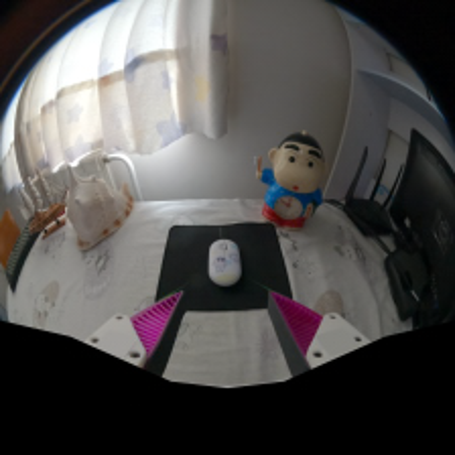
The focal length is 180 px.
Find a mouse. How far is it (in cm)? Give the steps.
Location: (224, 267)
Edges: (210, 263), (240, 263)
Size in the image = 240 - 210 = 30 px
Actual size ≈ 5.6 cm
Depth = focal length * actual size / size in the image = 180 * 5.6 / 30 = 33.6 cm
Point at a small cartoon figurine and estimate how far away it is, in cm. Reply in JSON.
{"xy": [293, 196], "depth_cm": 35.1}
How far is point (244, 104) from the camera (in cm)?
47.5
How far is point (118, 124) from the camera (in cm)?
41.9
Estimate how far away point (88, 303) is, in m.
0.249
